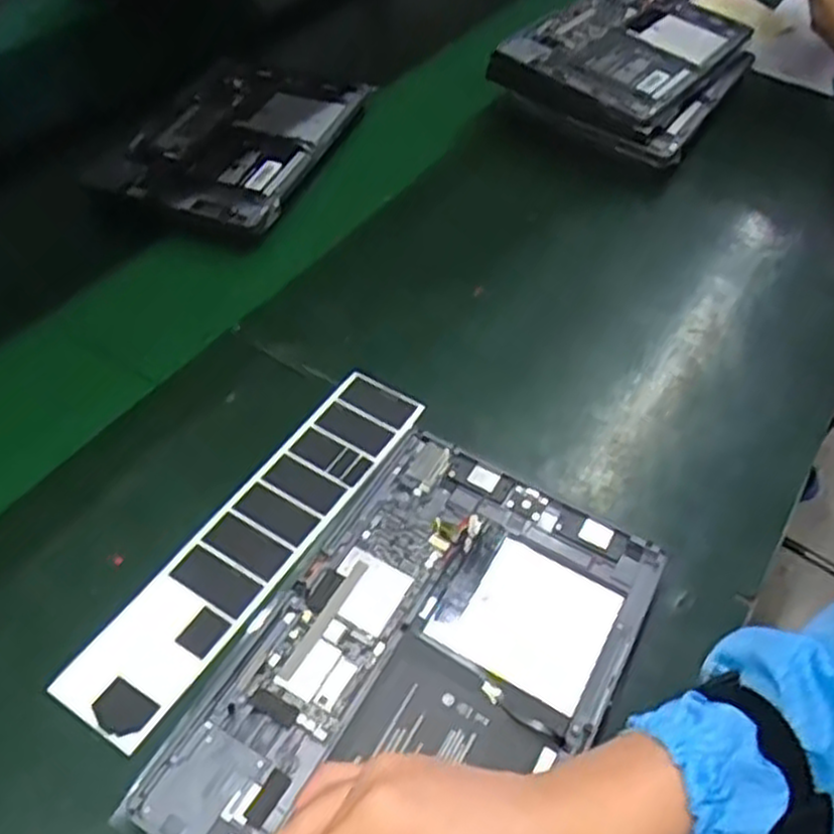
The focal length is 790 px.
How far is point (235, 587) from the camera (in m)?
0.47
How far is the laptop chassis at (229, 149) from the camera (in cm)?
70.5
